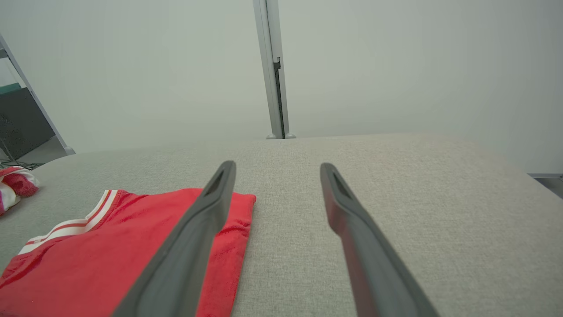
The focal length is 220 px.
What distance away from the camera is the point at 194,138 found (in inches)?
33.32

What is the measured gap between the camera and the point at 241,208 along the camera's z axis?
0.255 m

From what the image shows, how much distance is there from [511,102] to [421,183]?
635 millimetres

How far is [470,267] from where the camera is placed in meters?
0.195

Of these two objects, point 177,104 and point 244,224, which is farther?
point 177,104

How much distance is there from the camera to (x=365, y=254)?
0.064 meters

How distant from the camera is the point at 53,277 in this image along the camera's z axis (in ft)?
0.580

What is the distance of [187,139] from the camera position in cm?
84.8

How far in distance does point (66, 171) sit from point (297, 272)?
0.565 m

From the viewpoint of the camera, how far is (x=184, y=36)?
2.148ft

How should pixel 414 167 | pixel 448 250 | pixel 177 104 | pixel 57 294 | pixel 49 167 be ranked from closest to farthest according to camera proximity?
1. pixel 57 294
2. pixel 448 250
3. pixel 414 167
4. pixel 49 167
5. pixel 177 104

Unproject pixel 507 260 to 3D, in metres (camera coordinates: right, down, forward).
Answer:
(0.226, 0.104, 0.195)

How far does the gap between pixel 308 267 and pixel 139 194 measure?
29.1 centimetres

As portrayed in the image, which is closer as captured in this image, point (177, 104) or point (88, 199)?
point (88, 199)

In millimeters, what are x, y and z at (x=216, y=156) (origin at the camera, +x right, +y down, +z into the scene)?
(-127, 0, 437)

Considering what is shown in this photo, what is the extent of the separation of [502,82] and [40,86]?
1.641m

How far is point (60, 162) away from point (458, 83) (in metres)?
1.126

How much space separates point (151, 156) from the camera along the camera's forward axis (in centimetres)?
47.5

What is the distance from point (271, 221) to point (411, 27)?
638mm

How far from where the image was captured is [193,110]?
2.569 feet

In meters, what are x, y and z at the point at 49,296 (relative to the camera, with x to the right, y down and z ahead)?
(-0.195, 0.120, 0.168)

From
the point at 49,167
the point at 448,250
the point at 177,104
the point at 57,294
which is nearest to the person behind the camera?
the point at 57,294

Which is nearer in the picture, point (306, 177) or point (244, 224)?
point (244, 224)
